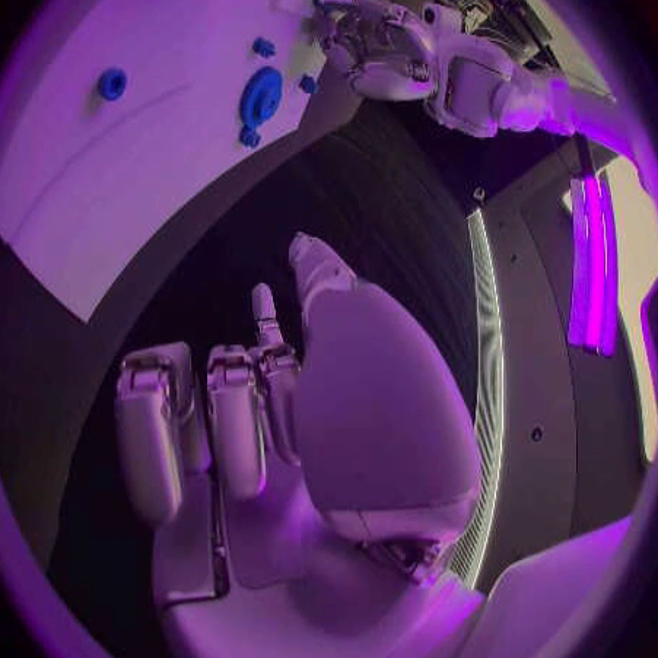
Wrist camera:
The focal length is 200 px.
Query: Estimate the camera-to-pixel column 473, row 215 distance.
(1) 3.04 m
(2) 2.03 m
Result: 2
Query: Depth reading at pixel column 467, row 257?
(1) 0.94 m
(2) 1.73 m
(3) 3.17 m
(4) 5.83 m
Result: 2
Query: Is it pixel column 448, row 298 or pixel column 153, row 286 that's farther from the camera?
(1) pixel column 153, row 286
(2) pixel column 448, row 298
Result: 2
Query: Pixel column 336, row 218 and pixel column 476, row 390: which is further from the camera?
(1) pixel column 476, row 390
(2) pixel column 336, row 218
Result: 1
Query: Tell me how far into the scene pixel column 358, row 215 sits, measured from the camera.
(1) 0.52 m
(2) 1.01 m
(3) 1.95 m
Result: 2
